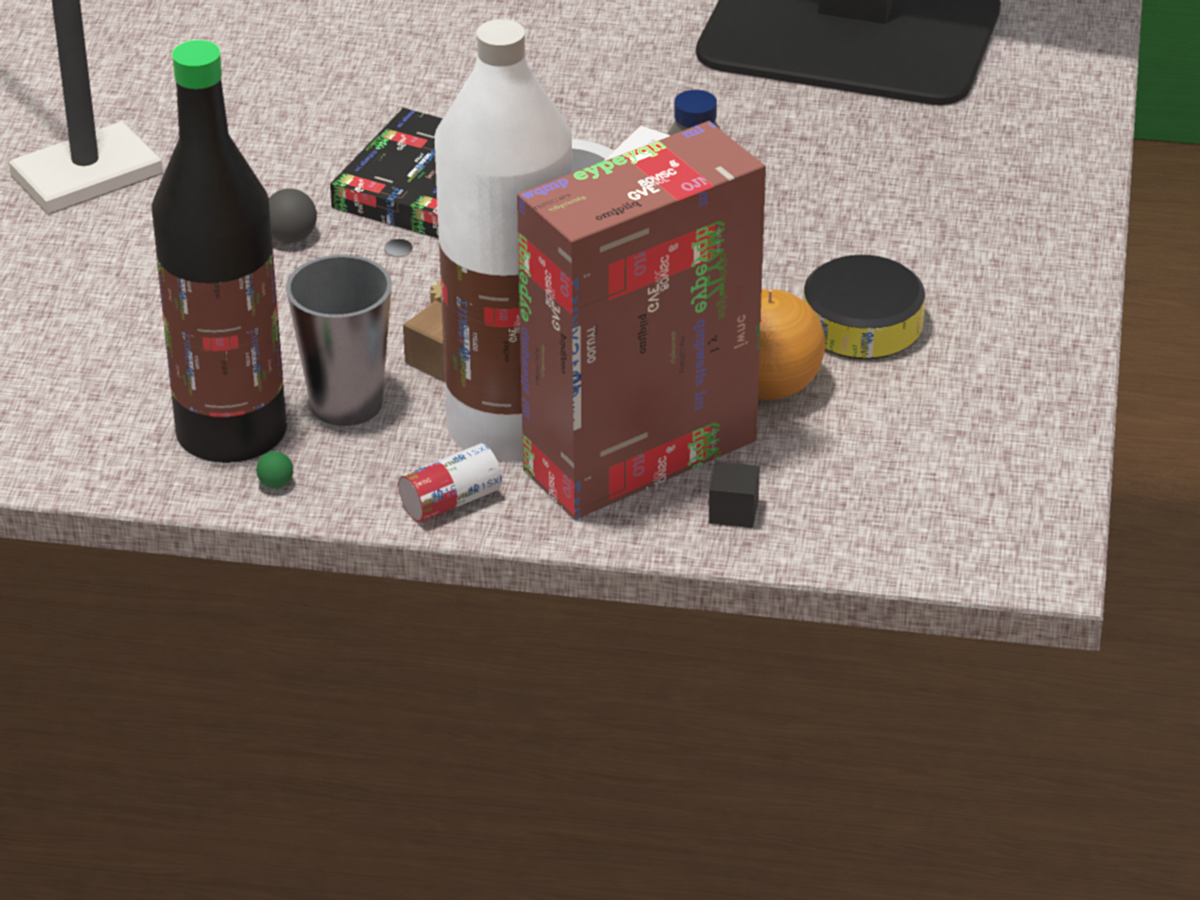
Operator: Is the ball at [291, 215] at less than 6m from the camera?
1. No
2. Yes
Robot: 2
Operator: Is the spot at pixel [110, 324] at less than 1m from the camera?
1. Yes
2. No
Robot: 2
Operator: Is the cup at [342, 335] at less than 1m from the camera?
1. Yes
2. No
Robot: 2
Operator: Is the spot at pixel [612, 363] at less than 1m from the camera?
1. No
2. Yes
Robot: 1
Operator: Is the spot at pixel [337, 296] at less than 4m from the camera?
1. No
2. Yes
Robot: 2
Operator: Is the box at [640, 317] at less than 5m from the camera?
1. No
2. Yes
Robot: 2
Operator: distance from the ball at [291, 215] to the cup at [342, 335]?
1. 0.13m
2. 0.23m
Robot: 2
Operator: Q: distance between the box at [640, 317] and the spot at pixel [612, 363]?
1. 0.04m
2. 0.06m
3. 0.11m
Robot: 1
